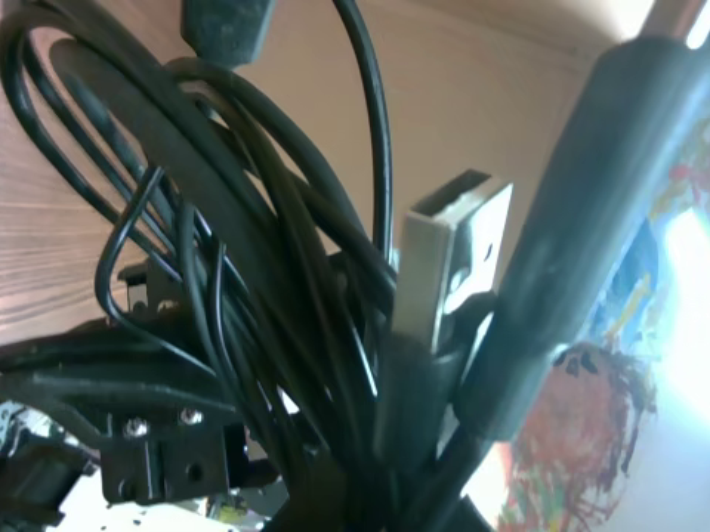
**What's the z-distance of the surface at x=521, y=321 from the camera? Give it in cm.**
The surface at x=521, y=321 is at a depth of 6.6 cm.

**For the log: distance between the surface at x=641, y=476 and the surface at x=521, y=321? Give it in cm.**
The vector from the surface at x=641, y=476 to the surface at x=521, y=321 has a length of 296.7 cm.

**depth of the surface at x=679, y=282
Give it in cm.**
In camera coordinates, the surface at x=679, y=282 has a depth of 219.0 cm.

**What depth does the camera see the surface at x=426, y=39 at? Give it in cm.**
Along the camera's viewing axis, the surface at x=426, y=39 is 91.8 cm out.

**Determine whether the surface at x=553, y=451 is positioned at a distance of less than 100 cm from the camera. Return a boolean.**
false

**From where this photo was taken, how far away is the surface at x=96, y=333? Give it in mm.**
From the viewpoint of this photo, the surface at x=96, y=333 is 140 mm away.

